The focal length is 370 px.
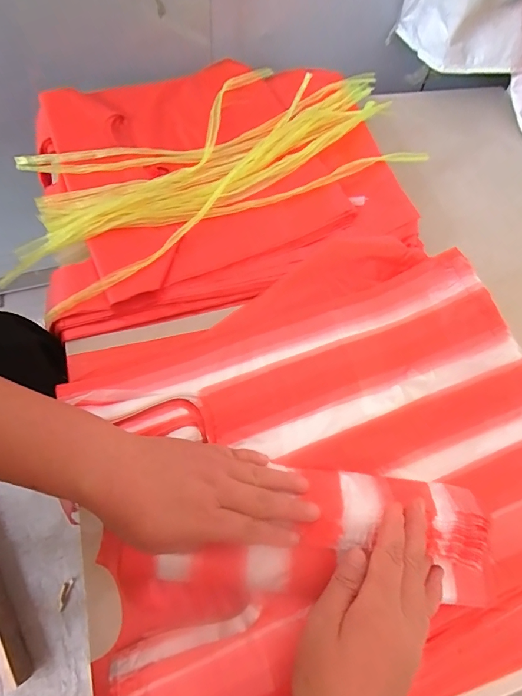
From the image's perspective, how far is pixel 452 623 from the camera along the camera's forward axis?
31.8cm

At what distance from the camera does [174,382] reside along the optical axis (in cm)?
37.4

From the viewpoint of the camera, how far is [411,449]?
370mm

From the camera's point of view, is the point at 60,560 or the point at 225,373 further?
the point at 60,560

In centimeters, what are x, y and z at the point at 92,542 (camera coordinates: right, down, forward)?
(-33.0, 38.1, 71.8)

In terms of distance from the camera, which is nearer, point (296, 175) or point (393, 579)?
point (393, 579)

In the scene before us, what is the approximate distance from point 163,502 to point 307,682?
14.7cm

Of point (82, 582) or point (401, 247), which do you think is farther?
point (82, 582)

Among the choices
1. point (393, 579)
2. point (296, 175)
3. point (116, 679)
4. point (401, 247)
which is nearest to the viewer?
point (393, 579)

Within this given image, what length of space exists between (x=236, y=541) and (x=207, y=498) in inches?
1.58

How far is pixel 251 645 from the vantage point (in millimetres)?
301

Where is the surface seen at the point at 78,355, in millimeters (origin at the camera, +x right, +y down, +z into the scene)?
(-207, 9, 414)

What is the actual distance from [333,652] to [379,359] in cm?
26.0

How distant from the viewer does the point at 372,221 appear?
0.513 metres

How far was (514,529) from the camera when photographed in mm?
342

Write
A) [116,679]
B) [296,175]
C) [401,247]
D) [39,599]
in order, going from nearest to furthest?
[116,679], [401,247], [296,175], [39,599]

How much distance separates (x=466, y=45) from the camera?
59.1 centimetres

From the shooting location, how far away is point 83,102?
0.566 meters

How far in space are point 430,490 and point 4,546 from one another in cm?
77.8

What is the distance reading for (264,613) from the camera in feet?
1.022

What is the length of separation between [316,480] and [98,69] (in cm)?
68.6

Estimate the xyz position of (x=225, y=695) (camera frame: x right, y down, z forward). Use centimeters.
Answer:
(-2.8, 27.2, 28.6)

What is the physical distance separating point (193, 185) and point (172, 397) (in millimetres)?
295
